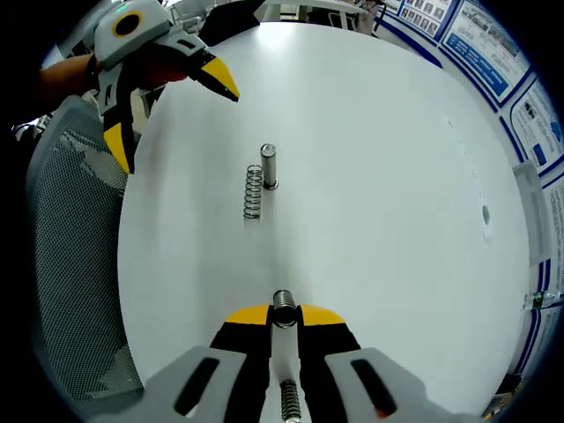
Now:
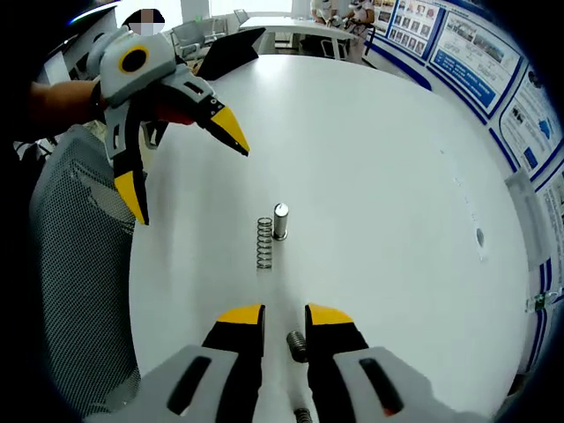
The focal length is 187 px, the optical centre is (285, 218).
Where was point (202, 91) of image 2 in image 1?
[194, 46]
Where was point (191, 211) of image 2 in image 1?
[182, 164]
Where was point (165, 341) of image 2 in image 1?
[150, 300]
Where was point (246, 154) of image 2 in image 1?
[236, 100]
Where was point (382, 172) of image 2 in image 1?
[383, 131]
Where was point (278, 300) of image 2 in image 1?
[267, 256]
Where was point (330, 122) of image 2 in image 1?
[330, 82]
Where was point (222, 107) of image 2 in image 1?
[213, 57]
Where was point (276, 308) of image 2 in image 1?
[263, 264]
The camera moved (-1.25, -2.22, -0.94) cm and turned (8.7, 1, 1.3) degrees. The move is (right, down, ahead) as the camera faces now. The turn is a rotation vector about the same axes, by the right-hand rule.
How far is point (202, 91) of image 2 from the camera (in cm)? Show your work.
Same point in image 1: (194, 46)
Lens distortion: too large to triangulate
Estimated depth ≈ 13.0 cm
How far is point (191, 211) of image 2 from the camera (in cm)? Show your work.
Same point in image 1: (182, 164)
Lens distortion: too large to triangulate
Estimated depth ≈ 20.3 cm
